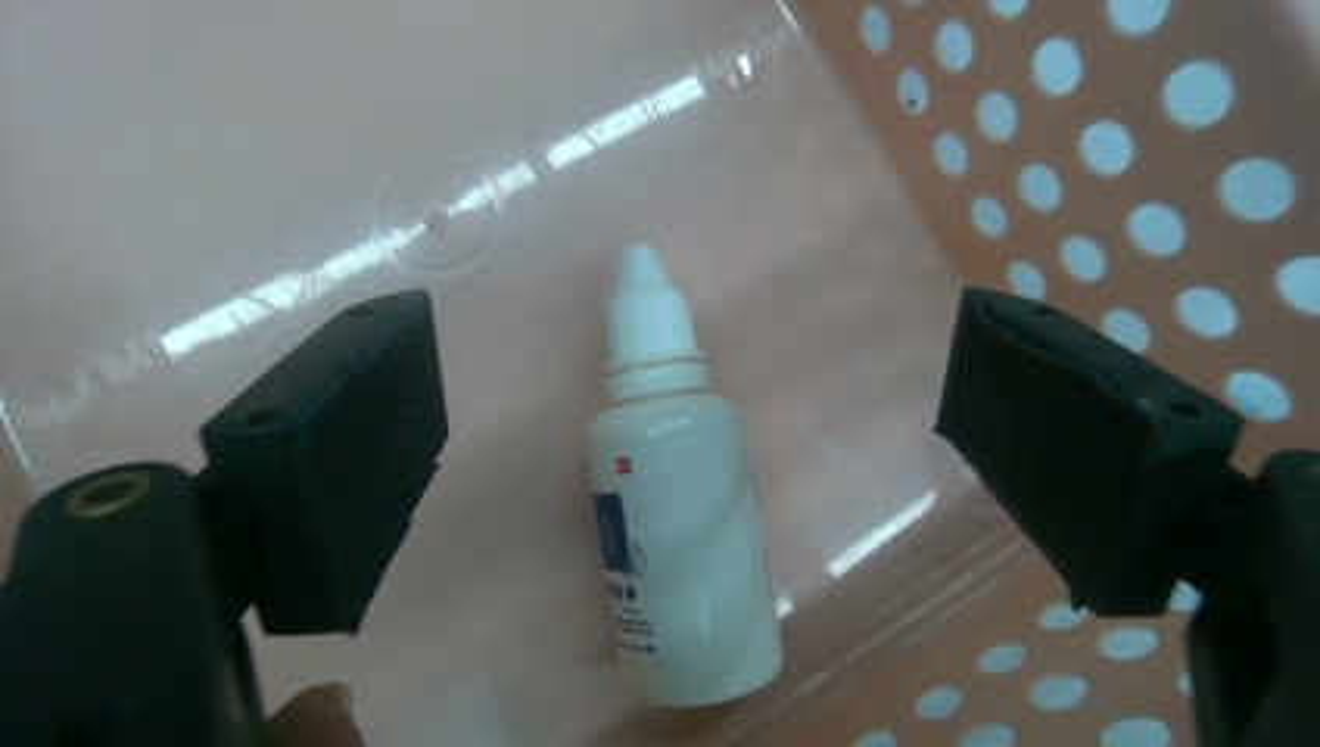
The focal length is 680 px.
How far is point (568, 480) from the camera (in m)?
0.14
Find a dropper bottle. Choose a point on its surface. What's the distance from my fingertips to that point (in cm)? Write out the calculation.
Where the fingertips would meet: at (690, 345), depth ≈ 10.8 cm
Dropper bottle: at (680, 499), depth ≈ 11.9 cm
Forward = object depth - fingertip depth = 11.9 - 10.8 = 1.1 cm
Right of the fingertips ≈ -0.1 cm
Down from the fingertips ≈ 2.7 cm
Total distance = √(forward² + right² + down²) = √(1.1² + (-0.1)² + 2.7²) = 2.9 cm
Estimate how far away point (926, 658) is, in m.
0.14
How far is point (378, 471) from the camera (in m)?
0.08
